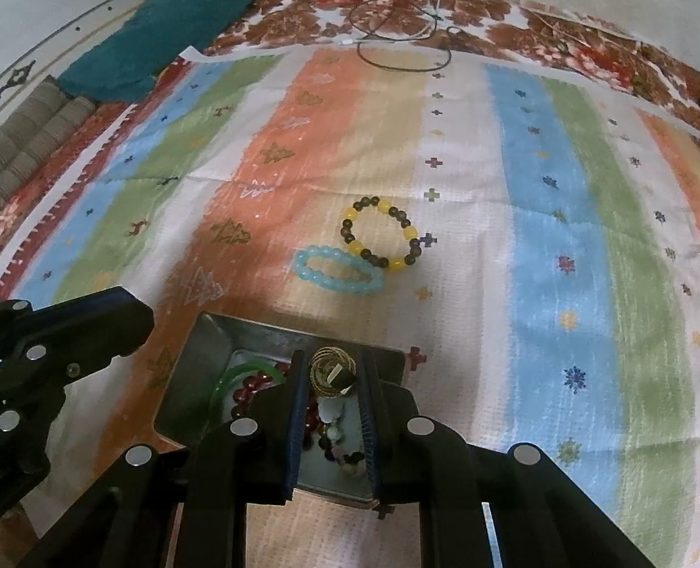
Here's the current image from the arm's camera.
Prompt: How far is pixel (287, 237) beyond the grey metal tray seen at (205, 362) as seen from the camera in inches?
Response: That's about 3.9 inches.

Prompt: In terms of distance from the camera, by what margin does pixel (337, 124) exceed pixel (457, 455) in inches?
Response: About 13.9 inches.

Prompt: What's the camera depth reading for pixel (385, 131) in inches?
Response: I'd estimate 16.1 inches.

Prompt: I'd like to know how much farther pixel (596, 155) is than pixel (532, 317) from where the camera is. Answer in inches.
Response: 4.3 inches farther.

